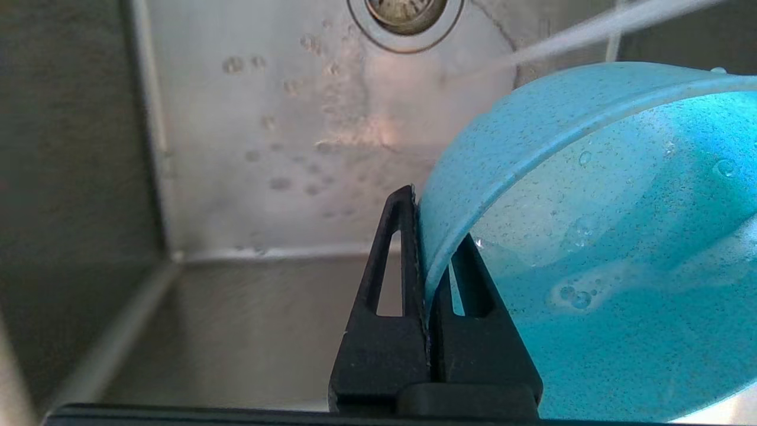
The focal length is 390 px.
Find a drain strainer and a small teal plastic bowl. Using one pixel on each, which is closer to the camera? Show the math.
Drain strainer: at (406, 25), depth: about 38.0 cm
Small teal plastic bowl: at (592, 181), depth: about 15.7 cm
Depths: 15.7 < 38.0
Closer to the camera: small teal plastic bowl
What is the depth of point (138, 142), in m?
0.353
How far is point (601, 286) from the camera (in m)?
0.176
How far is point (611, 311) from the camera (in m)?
0.173
